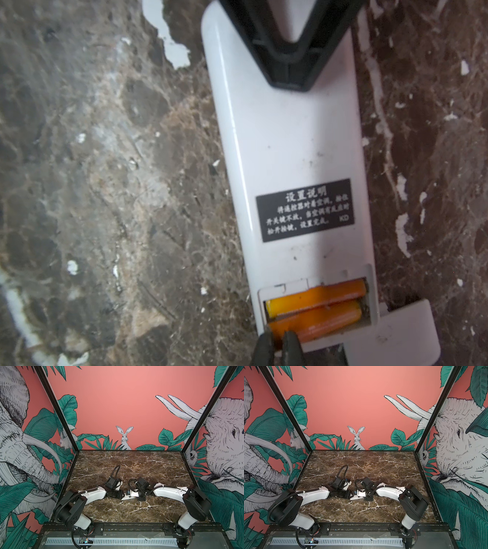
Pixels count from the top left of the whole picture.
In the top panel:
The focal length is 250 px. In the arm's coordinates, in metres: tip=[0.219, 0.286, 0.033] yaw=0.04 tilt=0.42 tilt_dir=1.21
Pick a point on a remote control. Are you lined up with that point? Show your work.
Remote control: pixel (292, 147)
Going straight down, the gripper lands at: (264, 315)
Error right in the picture ~ 0.008 m
Error up in the picture ~ 0.070 m
Picture right, in the arm's axes = (cos(yaw), sin(yaw)) = (cos(0.04), sin(0.04)) = (0.999, 0.040)
Picture up, in the arm's axes = (-sin(yaw), cos(yaw)) = (-0.040, 0.999)
Move = error right * picture right + error up * picture up = 0.008 * (0.999, 0.040) + 0.070 * (-0.040, 0.999) = (0.005, 0.070) m
New position = tip + move = (0.219, 0.286) + (0.005, 0.070) = (0.224, 0.356) m
Length of the move = sqrt(0.005**2 + 0.070**2) = 0.070 m
Lined up (within 0.02 m)? 0.070 >= 0.02, so no
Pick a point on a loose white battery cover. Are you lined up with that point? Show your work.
Loose white battery cover: pixel (395, 346)
Going straight down, the gripper lands at: (264, 315)
Error right in the picture ~ 0.065 m
Error up in the picture ~ -0.018 m
Picture right, in the arm's axes = (cos(yaw), sin(yaw)) = (cos(0.04), sin(0.04)) = (0.999, 0.040)
Picture up, in the arm's axes = (-sin(yaw), cos(yaw)) = (-0.040, 0.999)
Move = error right * picture right + error up * picture up = 0.065 * (0.999, 0.040) + (-0.018) * (-0.040, 0.999) = (0.066, -0.015) m
New position = tip + move = (0.219, 0.286) + (0.066, -0.015) = (0.285, 0.271) m
Length of the move = sqrt(0.066**2 + (-0.015)**2) = 0.068 m
Lined up (within 0.02 m)? 0.068 >= 0.02, so no
